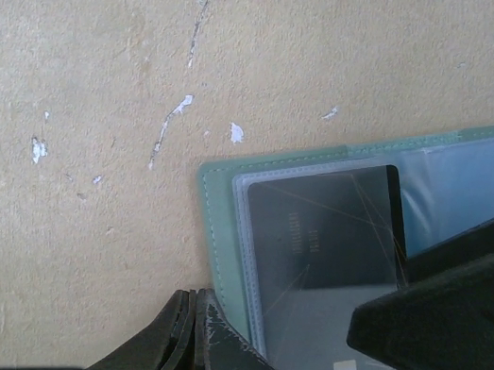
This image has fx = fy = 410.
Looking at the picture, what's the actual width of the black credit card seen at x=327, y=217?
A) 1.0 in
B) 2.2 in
B
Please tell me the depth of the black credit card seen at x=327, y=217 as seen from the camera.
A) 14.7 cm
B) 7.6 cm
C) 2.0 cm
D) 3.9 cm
A
